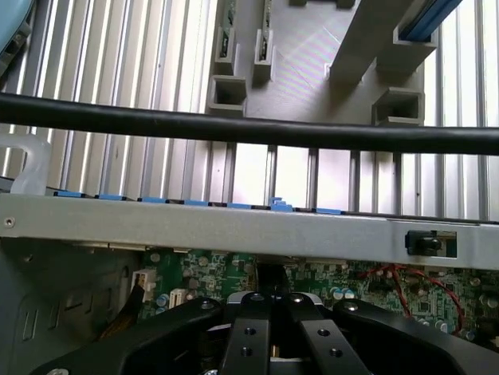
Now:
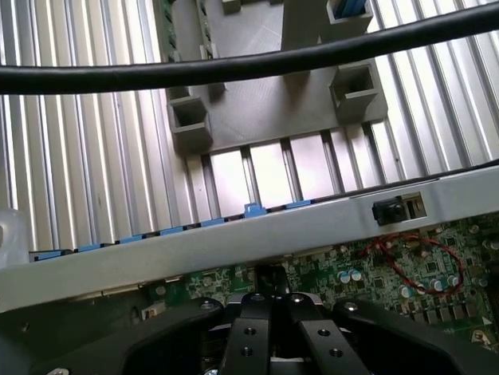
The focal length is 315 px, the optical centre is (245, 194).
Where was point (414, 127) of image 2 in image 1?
[444, 167]
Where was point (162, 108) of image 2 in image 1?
[202, 79]
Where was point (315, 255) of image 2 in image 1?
[314, 265]
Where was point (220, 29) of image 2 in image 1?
[280, 17]
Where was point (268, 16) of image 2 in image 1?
[331, 19]
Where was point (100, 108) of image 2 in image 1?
[141, 63]
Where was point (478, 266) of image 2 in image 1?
[469, 318]
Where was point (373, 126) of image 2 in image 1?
[404, 155]
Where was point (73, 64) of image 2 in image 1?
[126, 12]
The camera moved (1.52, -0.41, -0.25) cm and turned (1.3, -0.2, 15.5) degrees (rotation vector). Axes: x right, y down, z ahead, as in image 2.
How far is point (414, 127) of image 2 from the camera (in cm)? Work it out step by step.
Match in image 1: (444, 167)
Lens distortion: small
Without the rotation = (444, 167) rotated by (-1.3, 0.2, -15.5) degrees = (431, 122)
Disparity in x = 431 - 414 = 17 px
Pixels from centre = 431 - 245 = 186 px
Depth = (focal length · move right - pixels from centre · move ahead) / disparity = (315 · 1.52 - 186 · (-0.25)) / 17 = (478.8 - (-46.5)) / 17 = 525.3 / 17 = 30.9 cm
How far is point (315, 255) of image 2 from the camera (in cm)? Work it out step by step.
Match in image 1: (314, 265)
Lens distortion: small
Without the rotation = (314, 265) rotated by (-1.3, 0.2, -15.5) degrees = (333, 251)
Disparity in x = 333 - 315 = 18 px
Pixels from centre = 333 - 245 = 88 px
Depth = (focal length · move right - pixels from centre · move ahead) / disparity = (315 · 1.52 - 88 · (-0.25)) / 18 = (478.8 - (-22)) / 18 = 500.8 / 18 = 27.8 cm
